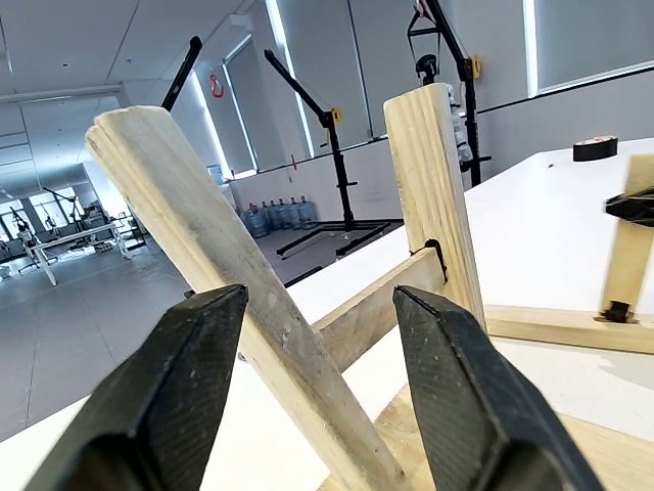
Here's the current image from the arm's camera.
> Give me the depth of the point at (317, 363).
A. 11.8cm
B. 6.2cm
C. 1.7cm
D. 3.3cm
A
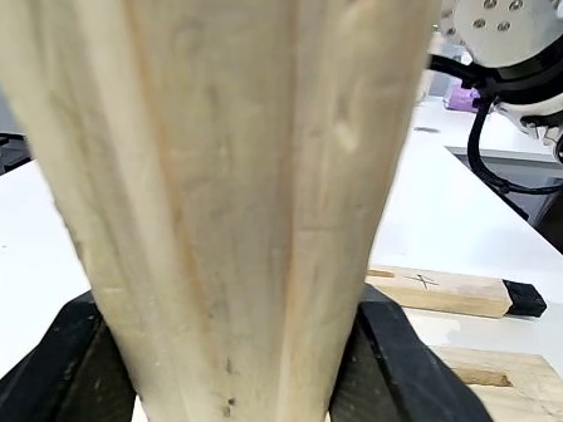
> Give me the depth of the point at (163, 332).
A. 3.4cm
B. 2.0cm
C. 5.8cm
C
